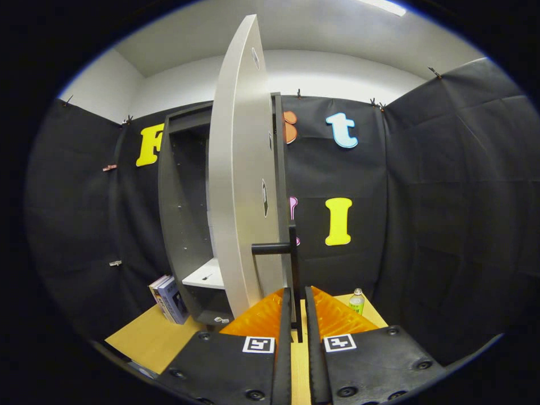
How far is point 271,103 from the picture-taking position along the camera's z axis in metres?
0.44

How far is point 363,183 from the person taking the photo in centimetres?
100.7

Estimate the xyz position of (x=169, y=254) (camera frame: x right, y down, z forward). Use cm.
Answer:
(-31.0, 17.2, 48.6)

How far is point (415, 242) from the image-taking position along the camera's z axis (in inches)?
30.74

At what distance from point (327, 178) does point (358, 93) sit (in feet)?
2.62

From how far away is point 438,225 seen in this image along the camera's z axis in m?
0.62

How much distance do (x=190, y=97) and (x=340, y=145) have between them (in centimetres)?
105.2

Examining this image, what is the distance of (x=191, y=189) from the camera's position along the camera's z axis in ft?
2.19

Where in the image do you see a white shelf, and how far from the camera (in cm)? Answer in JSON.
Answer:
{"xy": [206, 276], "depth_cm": 56.2}

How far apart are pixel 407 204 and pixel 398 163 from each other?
29.8 centimetres

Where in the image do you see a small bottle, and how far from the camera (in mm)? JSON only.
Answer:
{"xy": [357, 301], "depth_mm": 545}

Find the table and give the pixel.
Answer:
[149, 338]

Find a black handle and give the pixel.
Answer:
(292, 253)

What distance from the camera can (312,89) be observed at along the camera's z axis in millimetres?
1022

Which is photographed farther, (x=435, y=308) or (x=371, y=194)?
(x=371, y=194)

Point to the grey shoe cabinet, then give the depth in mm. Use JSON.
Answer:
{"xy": [178, 196], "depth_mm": 579}

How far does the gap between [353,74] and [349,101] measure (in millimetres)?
362

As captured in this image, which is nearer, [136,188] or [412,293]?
[412,293]

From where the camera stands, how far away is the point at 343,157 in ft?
3.29

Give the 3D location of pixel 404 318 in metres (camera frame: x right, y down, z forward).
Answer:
(0.834, 0.868, 0.732)

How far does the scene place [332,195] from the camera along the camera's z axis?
3.326 ft
